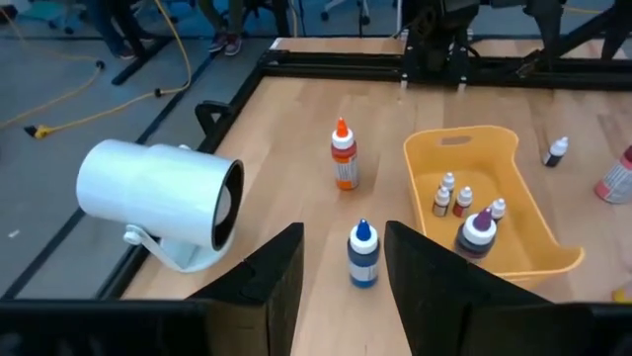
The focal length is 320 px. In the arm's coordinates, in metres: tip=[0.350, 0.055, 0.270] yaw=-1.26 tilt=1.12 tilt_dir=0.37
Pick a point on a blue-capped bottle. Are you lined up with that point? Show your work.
Blue-capped bottle: at (362, 254)
Going straight down, the gripper lands: below the image
Gap right in the image ≈ 0.011 m
Gap up in the image ≈ 0.106 m
Image right, in the arm's axes = (cos(yaw), sin(yaw)) = (cos(-1.26), sin(-1.26)) = (0.306, -0.952)
Image up, in the arm's axes = (-sin(yaw), cos(yaw)) = (0.952, 0.306)
Move = gap right × image right + gap up × image up = 0.011 × (0.306, -0.952) + 0.106 × (0.952, 0.306) = (0.104, 0.022) m
Goal = tip + move = (0.350, 0.055) + (0.104, 0.022) = (0.454, 0.077) m
Length of the move = √(0.104² + 0.022²) = 0.106 m
Lined up (within 0.02 m)? 0.106 ≥ 0.02, so no
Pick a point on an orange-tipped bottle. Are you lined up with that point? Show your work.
Orange-tipped bottle: at (344, 156)
Going straight down, the gripper lands: below the image
Gap right in the image ≈ -0.001 m
Gap up in the image ≈ 0.256 m
Image right, in the arm's axes = (cos(yaw), sin(yaw)) = (cos(-1.26), sin(-1.26)) = (0.306, -0.952)
Image up, in the arm's axes = (-sin(yaw), cos(yaw)) = (0.952, 0.306)
Move = gap right × image right + gap up × image up = -0.001 × (0.306, -0.952) + 0.256 × (0.952, 0.306) = (0.243, 0.079) m
Goal = tip + move = (0.350, 0.055) + (0.243, 0.079) = (0.593, 0.134) m
Length of the move = √(0.243² + 0.079²) = 0.256 m
Lined up (within 0.02 m)? 0.256 ≥ 0.02, so no
